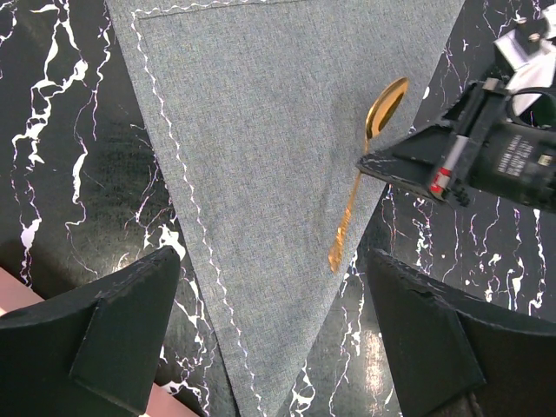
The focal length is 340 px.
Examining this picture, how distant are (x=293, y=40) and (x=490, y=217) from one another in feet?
1.102

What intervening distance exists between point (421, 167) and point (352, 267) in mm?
142

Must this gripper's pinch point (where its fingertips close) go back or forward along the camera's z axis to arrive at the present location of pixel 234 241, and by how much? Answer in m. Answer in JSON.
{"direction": "forward", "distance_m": 0.204}

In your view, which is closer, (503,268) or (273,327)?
(273,327)

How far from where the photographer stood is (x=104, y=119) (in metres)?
0.329

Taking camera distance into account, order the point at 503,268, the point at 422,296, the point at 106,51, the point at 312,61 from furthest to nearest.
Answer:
the point at 503,268
the point at 312,61
the point at 106,51
the point at 422,296

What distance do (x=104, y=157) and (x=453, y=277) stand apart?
0.421 meters

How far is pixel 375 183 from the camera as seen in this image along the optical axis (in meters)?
0.397

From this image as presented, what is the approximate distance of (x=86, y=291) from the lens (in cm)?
9.1

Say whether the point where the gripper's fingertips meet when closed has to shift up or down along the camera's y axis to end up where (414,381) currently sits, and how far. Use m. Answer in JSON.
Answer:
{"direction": "down", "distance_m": 0.030}

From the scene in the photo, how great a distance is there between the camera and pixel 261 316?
1.166ft

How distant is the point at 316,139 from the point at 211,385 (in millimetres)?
284

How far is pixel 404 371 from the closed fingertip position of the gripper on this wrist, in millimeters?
68

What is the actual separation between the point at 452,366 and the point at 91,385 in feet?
0.276

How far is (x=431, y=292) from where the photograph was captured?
93mm

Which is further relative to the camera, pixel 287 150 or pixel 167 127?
pixel 287 150

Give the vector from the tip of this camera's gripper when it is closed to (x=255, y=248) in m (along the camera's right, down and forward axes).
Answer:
(-0.023, 0.020, 0.210)

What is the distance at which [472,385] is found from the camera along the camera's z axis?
68mm

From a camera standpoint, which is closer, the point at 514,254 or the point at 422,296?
the point at 422,296

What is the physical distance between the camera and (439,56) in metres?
0.435

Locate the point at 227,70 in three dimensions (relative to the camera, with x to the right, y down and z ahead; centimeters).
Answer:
(-5.6, -15.1, 36.1)

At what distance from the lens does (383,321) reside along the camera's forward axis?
12.5 cm

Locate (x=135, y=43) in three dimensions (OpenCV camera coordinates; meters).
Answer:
(-0.145, -0.170, 0.339)

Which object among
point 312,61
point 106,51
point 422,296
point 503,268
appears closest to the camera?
point 422,296

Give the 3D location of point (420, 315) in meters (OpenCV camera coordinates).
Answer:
(0.039, 0.029, 0.093)

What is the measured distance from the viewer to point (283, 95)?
37.7cm

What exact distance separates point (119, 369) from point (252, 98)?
0.321 meters
